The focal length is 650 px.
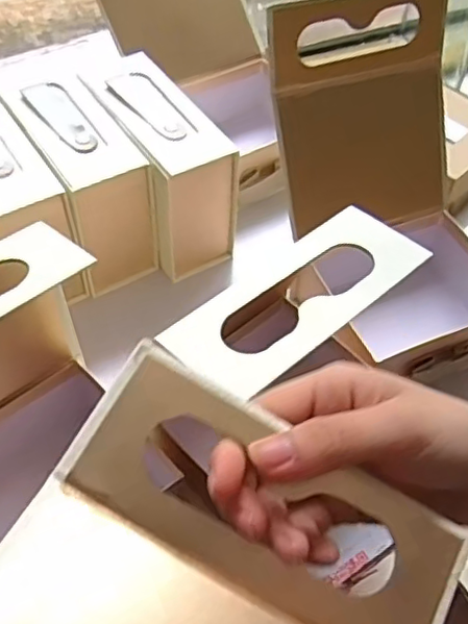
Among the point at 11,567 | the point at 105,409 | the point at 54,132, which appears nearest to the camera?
the point at 11,567

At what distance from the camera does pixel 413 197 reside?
515 millimetres

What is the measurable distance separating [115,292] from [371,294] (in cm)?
26.7

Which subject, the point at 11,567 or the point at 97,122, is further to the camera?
the point at 97,122

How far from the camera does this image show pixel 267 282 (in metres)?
0.33

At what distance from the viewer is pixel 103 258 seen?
1.676ft

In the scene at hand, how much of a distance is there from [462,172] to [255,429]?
155.2cm

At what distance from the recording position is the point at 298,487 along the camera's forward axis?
0.24 meters

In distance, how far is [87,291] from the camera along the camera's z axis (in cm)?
52.0

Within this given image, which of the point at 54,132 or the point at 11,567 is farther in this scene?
the point at 54,132

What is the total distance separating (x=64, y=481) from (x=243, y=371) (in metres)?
0.10

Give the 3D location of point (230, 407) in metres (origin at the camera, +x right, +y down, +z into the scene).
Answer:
(-0.001, 0.034, 0.231)

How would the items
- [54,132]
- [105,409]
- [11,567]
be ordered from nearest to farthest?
[11,567] → [105,409] → [54,132]

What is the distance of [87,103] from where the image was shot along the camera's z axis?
0.50 metres

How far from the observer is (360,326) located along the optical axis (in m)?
0.56

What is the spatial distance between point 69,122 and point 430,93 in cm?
26.5

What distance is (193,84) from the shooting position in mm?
626

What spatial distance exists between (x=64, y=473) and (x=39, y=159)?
0.990 ft

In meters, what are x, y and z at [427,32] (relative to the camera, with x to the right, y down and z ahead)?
(0.137, -0.196, 0.464)

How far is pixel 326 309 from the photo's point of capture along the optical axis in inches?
12.42

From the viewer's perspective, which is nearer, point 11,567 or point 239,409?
point 11,567

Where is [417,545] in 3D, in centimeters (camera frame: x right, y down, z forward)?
(6.5, 8.3, 22.6)

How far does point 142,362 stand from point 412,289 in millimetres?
357
